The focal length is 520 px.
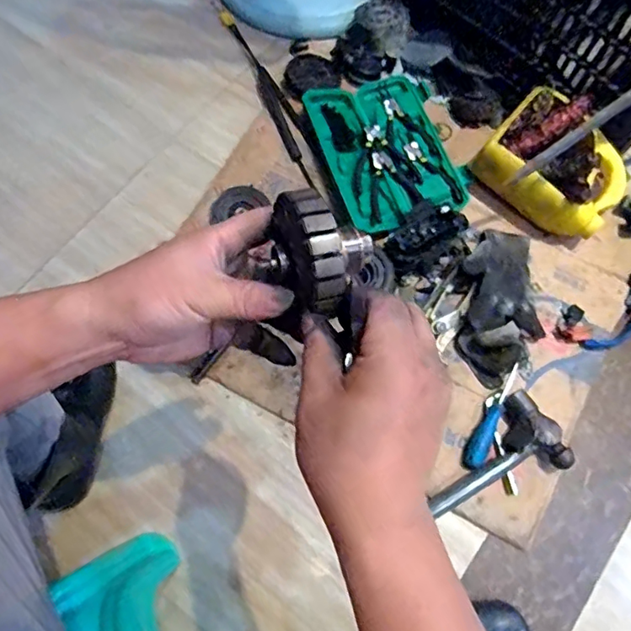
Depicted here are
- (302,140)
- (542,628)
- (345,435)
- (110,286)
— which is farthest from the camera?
(302,140)

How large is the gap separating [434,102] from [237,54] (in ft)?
1.32

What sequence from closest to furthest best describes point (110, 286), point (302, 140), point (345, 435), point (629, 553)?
1. point (345, 435)
2. point (110, 286)
3. point (629, 553)
4. point (302, 140)

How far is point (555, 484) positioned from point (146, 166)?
854 mm

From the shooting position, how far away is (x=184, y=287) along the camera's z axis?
306 millimetres

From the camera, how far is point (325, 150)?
0.92m

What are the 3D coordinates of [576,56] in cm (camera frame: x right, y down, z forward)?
(42.6, -42.1, 85.5)

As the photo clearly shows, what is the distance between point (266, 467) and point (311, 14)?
35.31 inches

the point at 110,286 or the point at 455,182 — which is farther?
the point at 455,182

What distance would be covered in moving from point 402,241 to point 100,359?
559mm

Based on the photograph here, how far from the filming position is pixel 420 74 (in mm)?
993

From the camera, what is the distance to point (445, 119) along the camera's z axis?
3.156ft

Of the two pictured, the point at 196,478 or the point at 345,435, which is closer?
the point at 345,435

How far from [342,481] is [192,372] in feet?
1.95

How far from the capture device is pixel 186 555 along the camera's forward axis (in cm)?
73.4

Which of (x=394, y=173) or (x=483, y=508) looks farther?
(x=394, y=173)

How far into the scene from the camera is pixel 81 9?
1.04 m

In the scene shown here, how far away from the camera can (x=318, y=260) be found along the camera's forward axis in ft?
0.93

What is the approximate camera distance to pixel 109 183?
0.95 meters

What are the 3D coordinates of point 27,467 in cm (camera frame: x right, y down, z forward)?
(-32.0, 17.0, 58.3)

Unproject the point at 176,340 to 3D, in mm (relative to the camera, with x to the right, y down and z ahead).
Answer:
(-86, 16, 324)

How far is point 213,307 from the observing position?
0.31 meters

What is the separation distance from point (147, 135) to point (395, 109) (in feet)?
1.49
